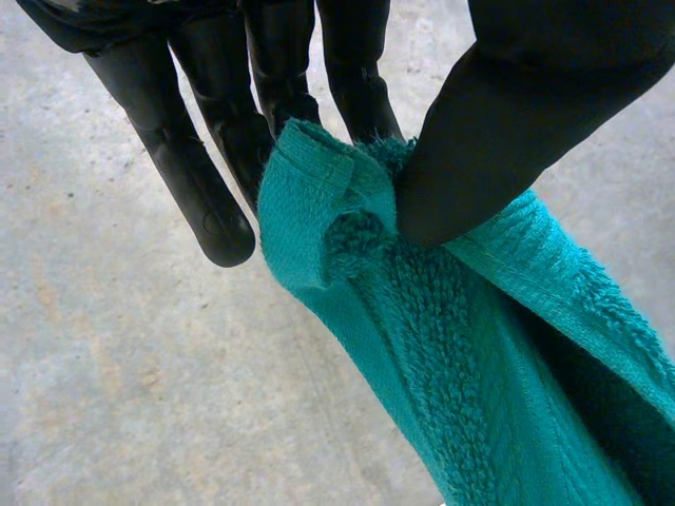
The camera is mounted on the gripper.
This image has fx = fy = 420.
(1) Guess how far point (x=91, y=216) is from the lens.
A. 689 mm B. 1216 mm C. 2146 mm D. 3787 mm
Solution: A.
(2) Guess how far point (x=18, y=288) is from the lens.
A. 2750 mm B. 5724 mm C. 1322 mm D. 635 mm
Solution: D.
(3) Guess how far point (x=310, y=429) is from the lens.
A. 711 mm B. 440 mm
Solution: A.
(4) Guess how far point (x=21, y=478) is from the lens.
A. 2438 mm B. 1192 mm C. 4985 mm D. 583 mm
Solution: D.
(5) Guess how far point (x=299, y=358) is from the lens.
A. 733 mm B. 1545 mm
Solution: A.
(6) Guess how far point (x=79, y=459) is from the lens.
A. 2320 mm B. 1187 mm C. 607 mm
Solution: C.
